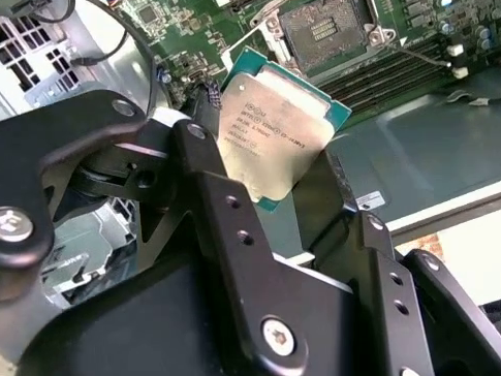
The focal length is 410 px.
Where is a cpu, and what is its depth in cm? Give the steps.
Pixel: (272, 131)
Endpoints: (221, 101), (311, 161)
Span in the image = sqrt((311 - 221)**2 + (161 - 101)**2) = 108 px
True span ~ 4.2 cm
Distance = focal length * true span / span in the image = 410 * 4.2 / 108 = 15.9 cm
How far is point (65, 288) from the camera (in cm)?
28.6
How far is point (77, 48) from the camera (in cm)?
35.2
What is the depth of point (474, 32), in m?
0.329
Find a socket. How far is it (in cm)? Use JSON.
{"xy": [318, 23], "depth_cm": 32.6}
